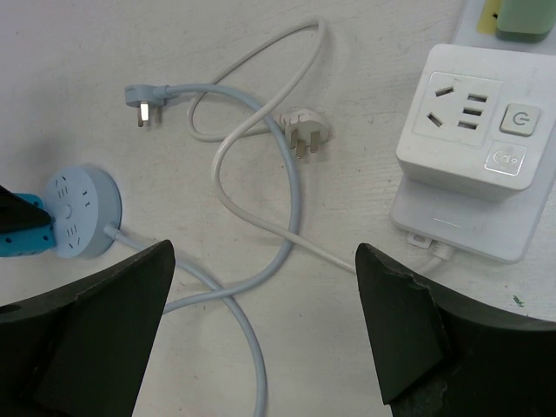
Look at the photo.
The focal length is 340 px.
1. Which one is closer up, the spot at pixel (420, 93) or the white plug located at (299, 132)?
the spot at pixel (420, 93)
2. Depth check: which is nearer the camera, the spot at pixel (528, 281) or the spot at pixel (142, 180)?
the spot at pixel (528, 281)
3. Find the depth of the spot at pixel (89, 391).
~86 millimeters
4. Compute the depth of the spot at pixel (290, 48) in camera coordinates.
~292 millimeters
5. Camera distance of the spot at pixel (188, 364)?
~321 millimeters
